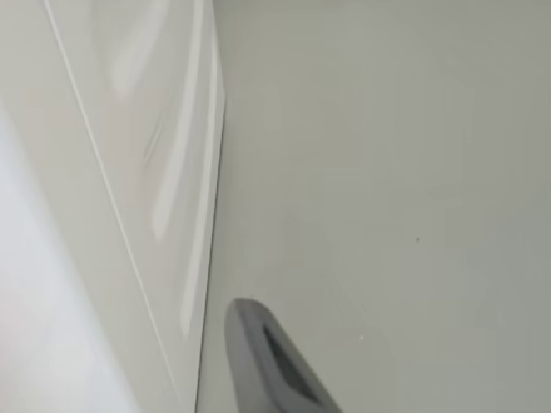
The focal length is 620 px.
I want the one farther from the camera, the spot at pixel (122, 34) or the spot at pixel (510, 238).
The spot at pixel (510, 238).
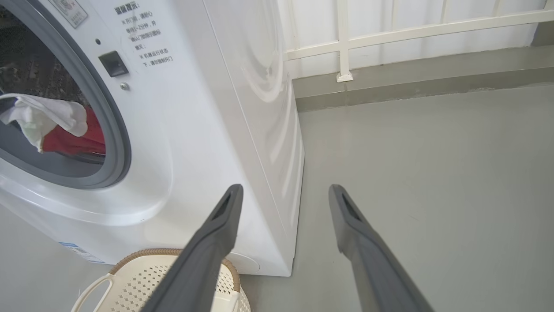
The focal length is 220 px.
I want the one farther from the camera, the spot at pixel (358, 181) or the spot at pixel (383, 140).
The spot at pixel (383, 140).
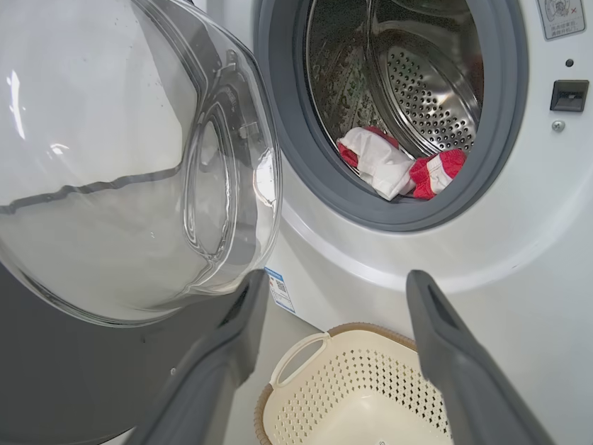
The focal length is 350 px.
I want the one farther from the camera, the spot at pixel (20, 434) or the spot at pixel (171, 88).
The spot at pixel (171, 88).
